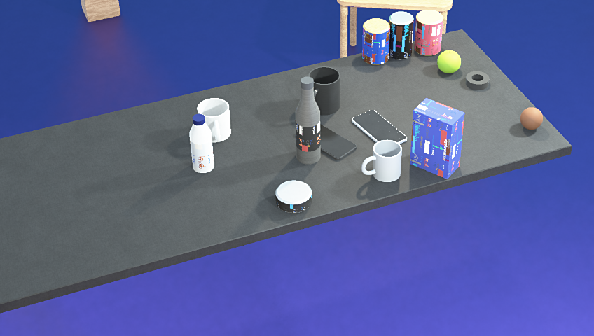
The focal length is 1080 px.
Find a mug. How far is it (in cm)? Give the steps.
Position in the image: (326, 89)
Edge pixels: (322, 67), (333, 113)
Apparent size = sqrt((333 - 322)^2 + (113 - 67)^2) = 47 px
Real size ≈ 12.5 cm
Distance = focal length * real size / apparent size = 1080 * 12.5 / 47 = 287.2 cm
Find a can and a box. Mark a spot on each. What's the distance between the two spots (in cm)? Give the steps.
Can: pixel (293, 196), depth ≈ 251.3 cm
Box: pixel (436, 138), depth ≈ 254.8 cm
Gap in the image plane ≈ 36.4 cm
Depth gap = 254.8 - 251.3 = 3.5 cm
Straight-line distance = sqrt(gap in the image plane^2 + depth gap^2) = sqrt(36.4^2 + 3.5^2) = 36.6 cm
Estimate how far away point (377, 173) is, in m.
2.593
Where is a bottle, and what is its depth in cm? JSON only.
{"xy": [201, 145], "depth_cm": 258.3}
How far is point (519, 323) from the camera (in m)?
3.449
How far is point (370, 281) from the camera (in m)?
3.602
